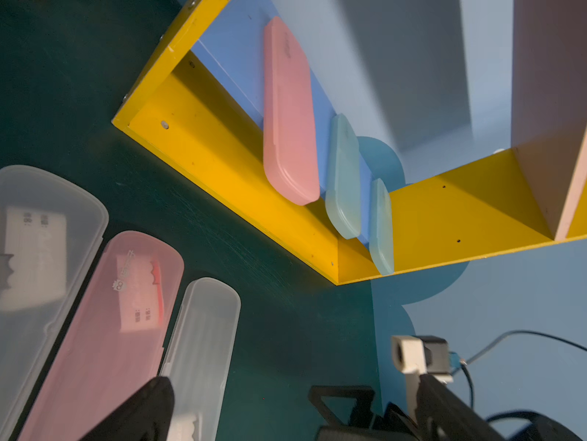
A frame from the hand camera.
### Say whether the spot at column 446, row 361 is located less than 18 centimeters from the camera that shot this. (Y/N)
N

### How much distance separates the camera from the spot at column 15, row 98? I need it in cm.
21.9 centimeters

### Answer this for the image: the spot at column 71, row 380 closer to the camera than the spot at column 549, row 81? (Y/N)
Y

### How much distance separates the camera from the spot at column 434, row 163? I need it in cm.
67.6 centimeters

### Depth estimate for the spot at column 42, row 329, please. I need it in cm.
17.7 centimeters

### Depth reading at the spot at column 6, row 366? I need it in cm.
15.8 centimeters

### Estimate the distance that separates the spot at column 71, row 380 and the spot at column 42, row 329. I need it in cm.
4.2 centimeters

